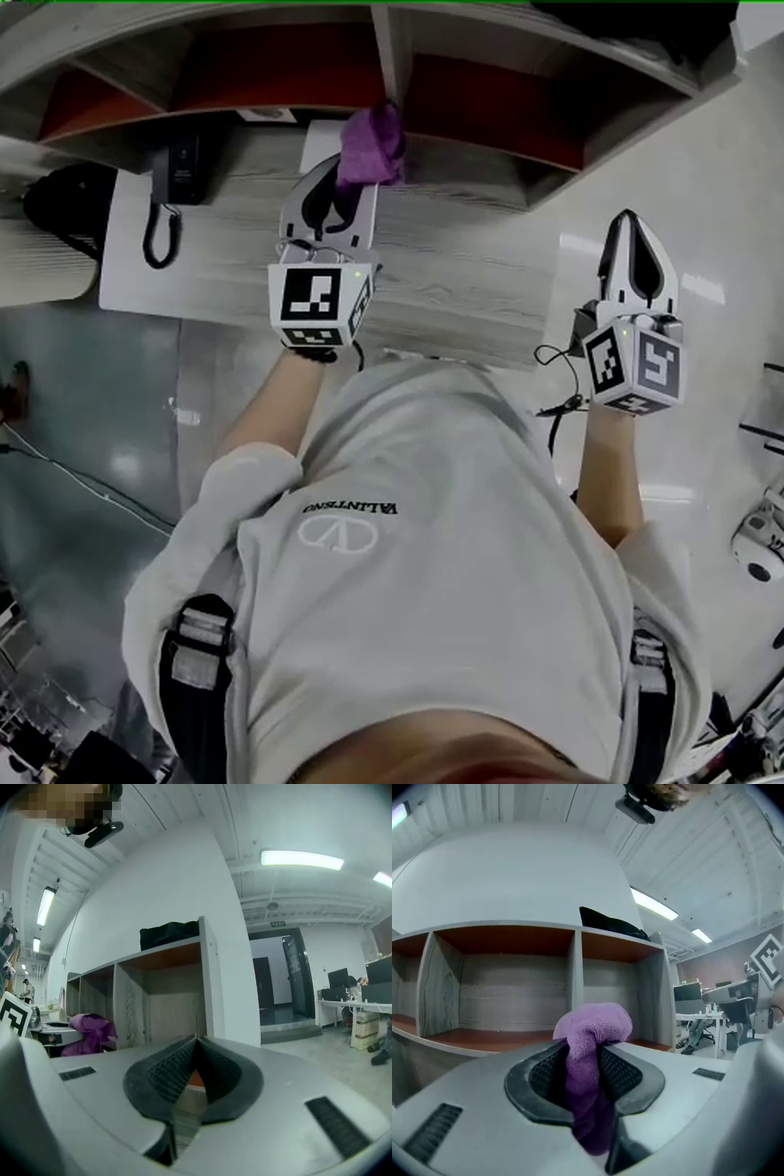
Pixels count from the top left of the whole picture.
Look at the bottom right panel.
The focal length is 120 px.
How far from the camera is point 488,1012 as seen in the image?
231 millimetres

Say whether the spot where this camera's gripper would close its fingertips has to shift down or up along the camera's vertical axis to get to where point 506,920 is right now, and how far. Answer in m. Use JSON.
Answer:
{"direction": "up", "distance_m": 0.158}

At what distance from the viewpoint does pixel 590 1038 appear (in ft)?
0.272

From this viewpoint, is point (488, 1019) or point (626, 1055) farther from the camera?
point (488, 1019)

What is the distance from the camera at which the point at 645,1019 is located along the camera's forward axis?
13.80 inches

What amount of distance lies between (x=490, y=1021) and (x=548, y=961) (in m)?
0.220

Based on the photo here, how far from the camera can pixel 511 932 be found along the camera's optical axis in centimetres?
18.5

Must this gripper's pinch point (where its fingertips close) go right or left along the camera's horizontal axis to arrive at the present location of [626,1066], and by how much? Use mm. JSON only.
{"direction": "right", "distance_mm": 21}

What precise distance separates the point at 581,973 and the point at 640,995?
0.276 metres

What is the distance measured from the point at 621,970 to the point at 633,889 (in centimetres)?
148.1

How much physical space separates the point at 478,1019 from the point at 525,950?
22.1cm

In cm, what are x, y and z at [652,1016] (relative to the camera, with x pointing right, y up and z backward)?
(20.0, -11.2, -32.4)

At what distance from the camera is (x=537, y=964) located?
0.976ft

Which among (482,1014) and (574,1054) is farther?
(482,1014)

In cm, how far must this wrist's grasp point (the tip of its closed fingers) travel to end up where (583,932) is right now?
17.8

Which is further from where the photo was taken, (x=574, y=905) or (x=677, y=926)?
(x=677, y=926)

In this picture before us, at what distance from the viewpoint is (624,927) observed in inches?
12.14

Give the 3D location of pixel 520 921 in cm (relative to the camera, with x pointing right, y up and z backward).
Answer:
(-11.7, 10.4, -17.2)

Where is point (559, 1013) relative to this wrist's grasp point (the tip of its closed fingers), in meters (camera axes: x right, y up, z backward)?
(-0.078, -0.038, -0.184)

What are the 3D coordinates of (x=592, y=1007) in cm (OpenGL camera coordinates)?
(0.4, -2.5, -10.4)

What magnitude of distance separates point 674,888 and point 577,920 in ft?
7.935

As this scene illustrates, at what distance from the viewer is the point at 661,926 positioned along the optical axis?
2.604 metres

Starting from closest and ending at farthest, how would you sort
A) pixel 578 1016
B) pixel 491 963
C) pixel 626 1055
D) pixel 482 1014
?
1. pixel 626 1055
2. pixel 578 1016
3. pixel 482 1014
4. pixel 491 963

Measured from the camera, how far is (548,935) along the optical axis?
0.693 feet

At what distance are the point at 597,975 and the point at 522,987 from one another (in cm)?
21.7

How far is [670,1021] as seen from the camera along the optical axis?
0.264 meters

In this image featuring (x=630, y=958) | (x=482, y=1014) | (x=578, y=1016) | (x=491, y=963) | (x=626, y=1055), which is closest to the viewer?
(x=626, y=1055)
